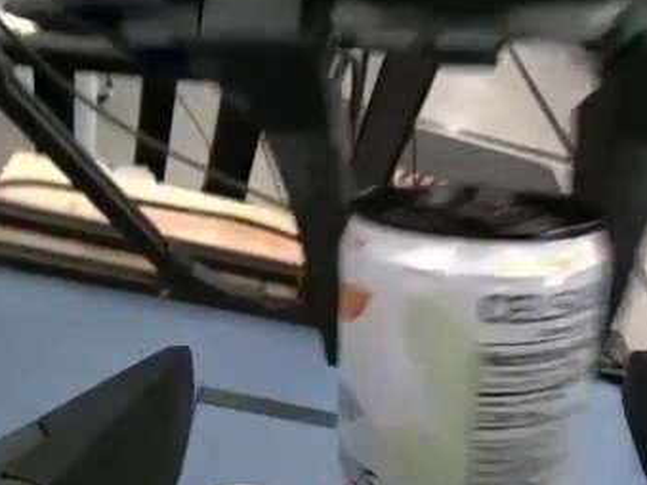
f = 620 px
Taking the spot at column 144, row 346 as the reference, the spot at column 67, row 203 is farther away by 9.7cm.
The spot at column 67, row 203 and the spot at column 155, row 342 sit about 19.8cm from each other.
The scene depth at the spot at column 27, row 358 is 53.9cm.
From the spot at column 27, row 367 to the spot at column 27, row 358 it is 1.1cm.
